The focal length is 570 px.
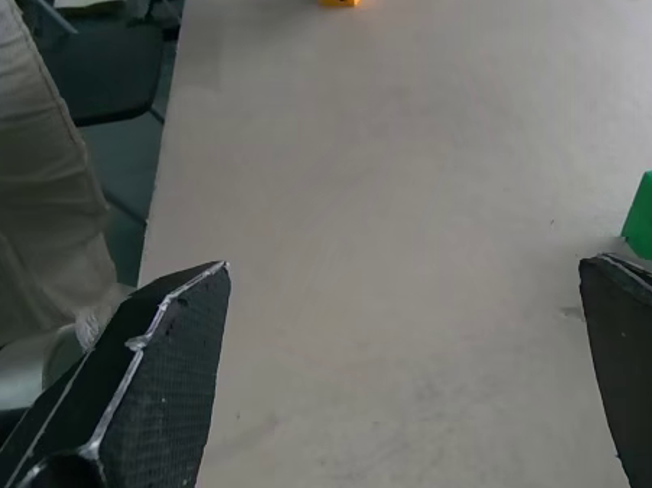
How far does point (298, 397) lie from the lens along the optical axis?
20.7 centimetres

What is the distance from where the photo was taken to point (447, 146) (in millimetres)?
298

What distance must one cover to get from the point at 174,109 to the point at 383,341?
0.734ft

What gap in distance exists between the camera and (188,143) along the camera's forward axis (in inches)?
13.02

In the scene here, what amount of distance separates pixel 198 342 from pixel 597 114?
0.954 feet

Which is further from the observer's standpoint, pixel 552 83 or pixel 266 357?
pixel 552 83

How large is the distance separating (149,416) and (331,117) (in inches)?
10.99

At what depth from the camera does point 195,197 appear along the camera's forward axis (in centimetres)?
29.5

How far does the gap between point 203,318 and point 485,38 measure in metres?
0.351

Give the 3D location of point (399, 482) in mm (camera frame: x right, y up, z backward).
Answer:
(23, -75, -182)

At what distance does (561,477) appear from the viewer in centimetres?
17.6

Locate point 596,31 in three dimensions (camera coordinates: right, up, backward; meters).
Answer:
(0.187, 0.148, -0.377)

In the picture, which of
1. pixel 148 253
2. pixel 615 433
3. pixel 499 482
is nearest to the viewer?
pixel 615 433

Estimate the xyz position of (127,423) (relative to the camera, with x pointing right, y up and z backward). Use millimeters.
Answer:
(-21, -19, -64)

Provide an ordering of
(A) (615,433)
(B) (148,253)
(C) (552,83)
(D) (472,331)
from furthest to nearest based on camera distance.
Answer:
1. (C) (552,83)
2. (B) (148,253)
3. (D) (472,331)
4. (A) (615,433)

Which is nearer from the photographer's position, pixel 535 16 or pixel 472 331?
pixel 472 331

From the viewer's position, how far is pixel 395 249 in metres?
0.251

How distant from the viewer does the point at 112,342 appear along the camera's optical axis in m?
0.070

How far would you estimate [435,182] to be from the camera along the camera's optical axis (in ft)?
0.917

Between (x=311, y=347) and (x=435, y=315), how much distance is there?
5.0 centimetres

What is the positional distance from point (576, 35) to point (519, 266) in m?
0.223

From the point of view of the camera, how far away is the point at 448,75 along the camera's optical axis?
348mm

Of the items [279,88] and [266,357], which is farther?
[279,88]
